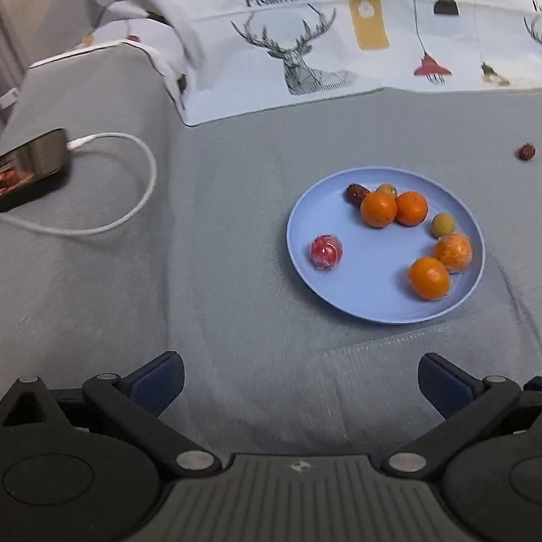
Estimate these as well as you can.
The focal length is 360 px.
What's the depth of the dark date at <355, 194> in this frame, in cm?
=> Approximately 38.5 cm.
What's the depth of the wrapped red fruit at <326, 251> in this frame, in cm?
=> Approximately 33.6 cm.
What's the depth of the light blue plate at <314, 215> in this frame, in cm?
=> Approximately 37.9 cm.
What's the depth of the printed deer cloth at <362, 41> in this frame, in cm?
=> Approximately 56.1 cm.
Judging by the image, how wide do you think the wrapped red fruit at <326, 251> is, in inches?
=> Approximately 1.2 in.
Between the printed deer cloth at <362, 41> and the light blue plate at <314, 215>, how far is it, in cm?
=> Approximately 41.5 cm.
